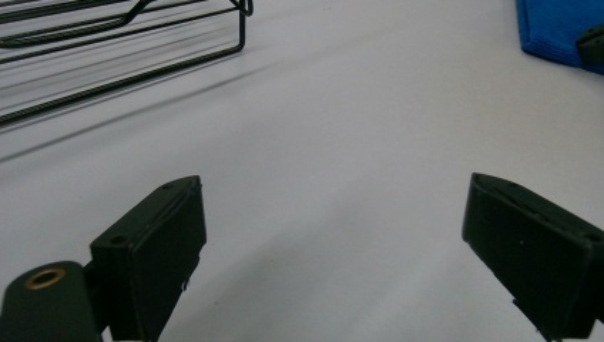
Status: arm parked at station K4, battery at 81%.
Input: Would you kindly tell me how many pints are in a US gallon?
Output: Eight pints.
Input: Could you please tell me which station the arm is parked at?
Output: The arm is parked at station K4.
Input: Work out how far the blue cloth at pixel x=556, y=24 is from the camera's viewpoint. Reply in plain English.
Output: Somewhere near 28.5 cm.
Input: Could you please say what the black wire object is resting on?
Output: The black wire object is resting on a pale, smooth surface.
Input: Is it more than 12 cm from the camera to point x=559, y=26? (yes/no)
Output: yes
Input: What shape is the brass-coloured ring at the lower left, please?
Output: Round, like an oval from this angle.
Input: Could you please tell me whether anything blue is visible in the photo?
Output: Yes, at the top right.
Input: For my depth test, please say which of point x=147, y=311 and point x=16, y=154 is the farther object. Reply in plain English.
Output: Point x=16, y=154 is farther.
